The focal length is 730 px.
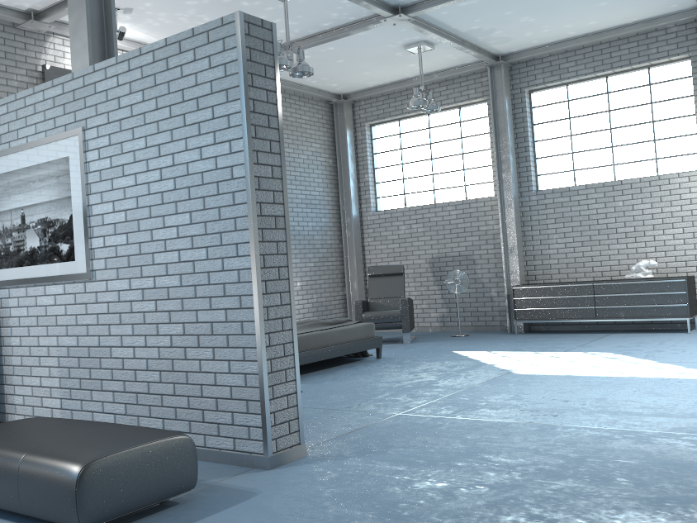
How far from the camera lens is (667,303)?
360 inches

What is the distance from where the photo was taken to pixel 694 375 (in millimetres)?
6020

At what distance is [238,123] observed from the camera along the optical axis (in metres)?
4.01

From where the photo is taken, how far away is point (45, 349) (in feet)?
16.9

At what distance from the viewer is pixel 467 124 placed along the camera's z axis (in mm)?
11405

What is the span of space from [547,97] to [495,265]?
2557 millimetres

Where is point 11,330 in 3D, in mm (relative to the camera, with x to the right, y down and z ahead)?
(-2499, 509, 5388)

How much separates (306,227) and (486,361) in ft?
15.4

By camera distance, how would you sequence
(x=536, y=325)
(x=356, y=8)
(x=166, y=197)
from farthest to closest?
(x=536, y=325), (x=356, y=8), (x=166, y=197)

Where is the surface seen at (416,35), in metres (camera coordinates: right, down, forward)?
(0.88, -2.90, 9.41)

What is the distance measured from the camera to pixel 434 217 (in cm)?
1156

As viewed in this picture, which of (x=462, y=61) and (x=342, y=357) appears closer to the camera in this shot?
(x=342, y=357)

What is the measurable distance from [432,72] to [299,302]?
4.09 m

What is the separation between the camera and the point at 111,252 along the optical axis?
15.4 feet

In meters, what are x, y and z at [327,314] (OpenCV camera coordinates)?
(-0.34, 0.86, 11.89)

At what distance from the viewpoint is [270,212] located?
409 cm

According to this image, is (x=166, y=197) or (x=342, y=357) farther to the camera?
(x=342, y=357)

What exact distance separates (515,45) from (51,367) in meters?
7.66

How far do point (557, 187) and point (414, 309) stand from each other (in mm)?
2929

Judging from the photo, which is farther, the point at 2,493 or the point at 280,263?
the point at 280,263

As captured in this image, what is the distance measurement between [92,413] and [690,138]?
8193 mm

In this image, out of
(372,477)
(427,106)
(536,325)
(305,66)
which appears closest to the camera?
(372,477)

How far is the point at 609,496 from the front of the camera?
315cm
